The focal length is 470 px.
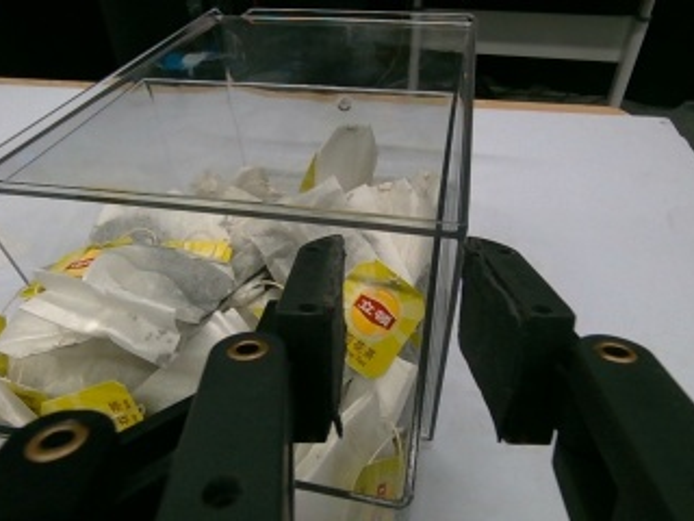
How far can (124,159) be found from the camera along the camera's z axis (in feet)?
0.670

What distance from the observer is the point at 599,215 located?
29.6 centimetres

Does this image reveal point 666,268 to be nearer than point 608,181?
Yes

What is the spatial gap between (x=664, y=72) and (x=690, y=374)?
6.566 feet

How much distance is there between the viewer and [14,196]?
15.6cm

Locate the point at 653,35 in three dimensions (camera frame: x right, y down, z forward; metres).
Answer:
(1.116, -0.816, 1.657)

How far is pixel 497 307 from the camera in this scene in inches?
3.22

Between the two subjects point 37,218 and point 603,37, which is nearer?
point 37,218

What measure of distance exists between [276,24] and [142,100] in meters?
0.095

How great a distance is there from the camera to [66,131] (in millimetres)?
179

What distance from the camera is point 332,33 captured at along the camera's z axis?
264 mm

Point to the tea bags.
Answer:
[176,283]

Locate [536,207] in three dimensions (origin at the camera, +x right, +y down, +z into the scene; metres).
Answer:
(0.125, -0.035, 0.306)

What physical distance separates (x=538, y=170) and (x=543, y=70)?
5.570 feet

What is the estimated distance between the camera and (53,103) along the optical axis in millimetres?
458

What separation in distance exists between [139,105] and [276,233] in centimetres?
10.1

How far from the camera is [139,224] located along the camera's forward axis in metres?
0.181

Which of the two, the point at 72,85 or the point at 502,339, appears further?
the point at 72,85
